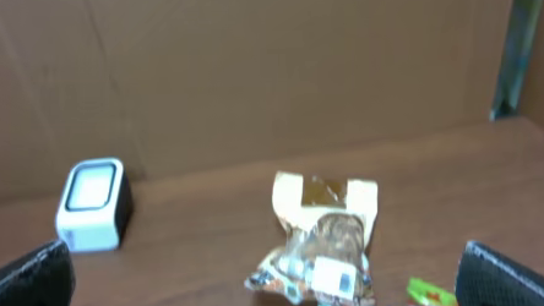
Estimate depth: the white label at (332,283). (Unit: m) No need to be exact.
0.47 m

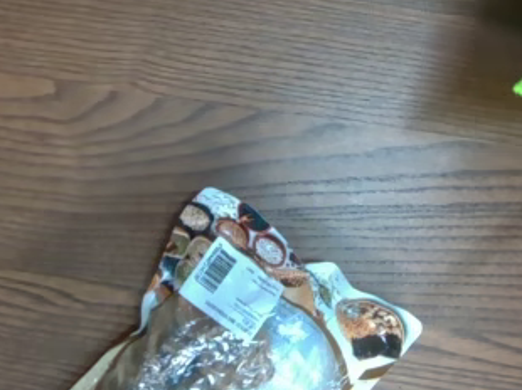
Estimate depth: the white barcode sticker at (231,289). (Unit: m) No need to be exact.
0.31 m

